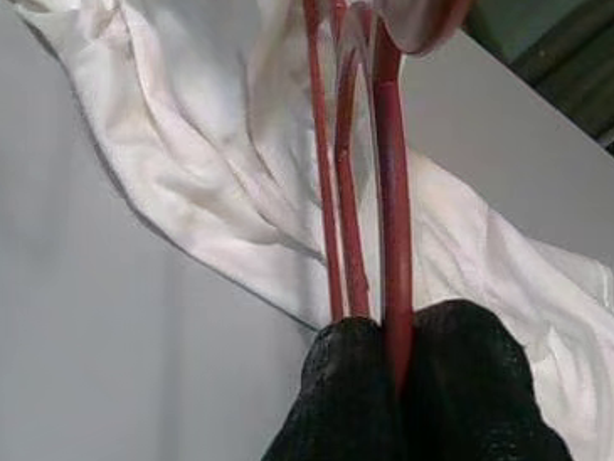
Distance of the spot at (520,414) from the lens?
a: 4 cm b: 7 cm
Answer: b
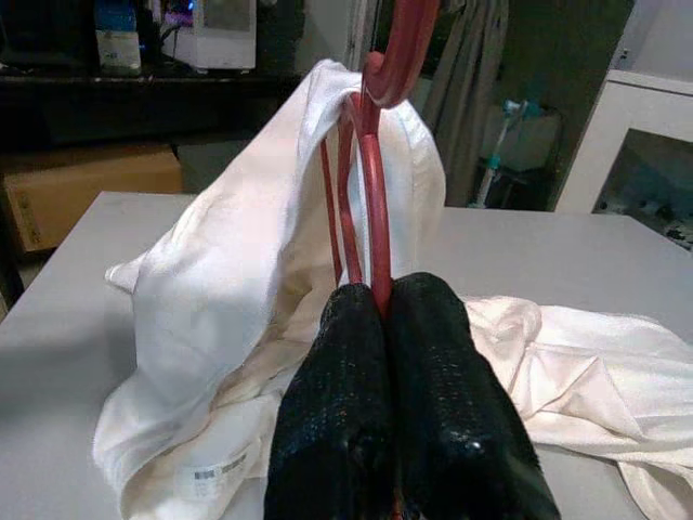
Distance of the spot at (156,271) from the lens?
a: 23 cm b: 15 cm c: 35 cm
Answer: a
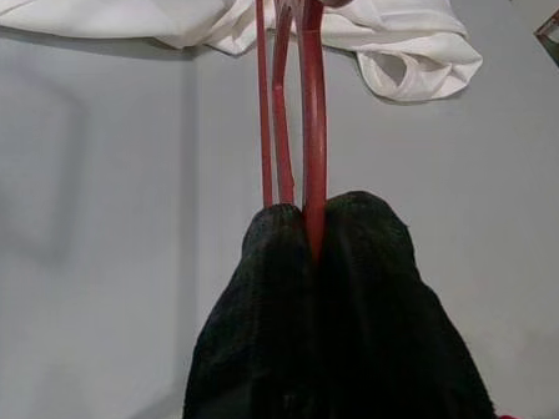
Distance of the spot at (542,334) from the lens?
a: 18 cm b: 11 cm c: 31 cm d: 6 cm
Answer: c
